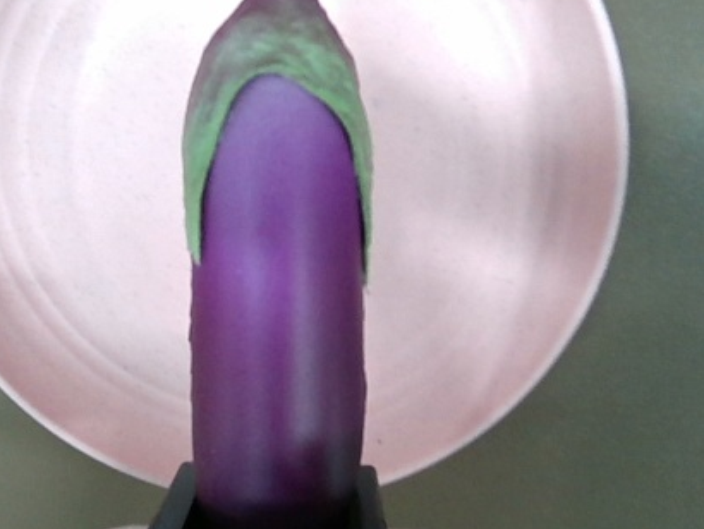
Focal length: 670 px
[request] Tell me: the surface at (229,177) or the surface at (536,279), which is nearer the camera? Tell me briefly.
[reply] The nearer one is the surface at (229,177).
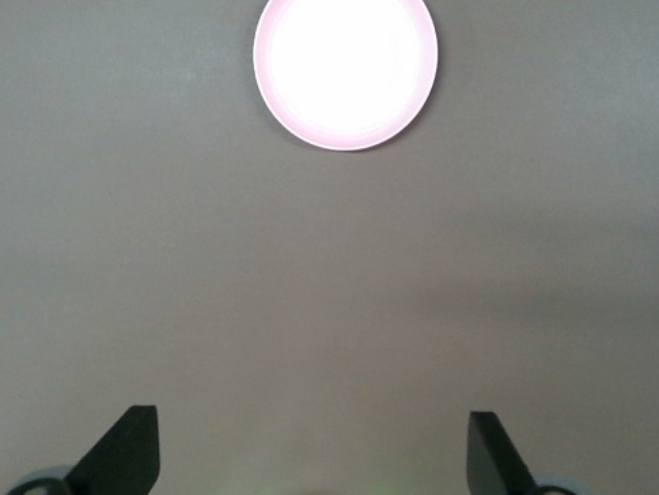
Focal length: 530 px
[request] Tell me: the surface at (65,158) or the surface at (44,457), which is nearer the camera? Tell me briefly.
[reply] The nearer one is the surface at (65,158).
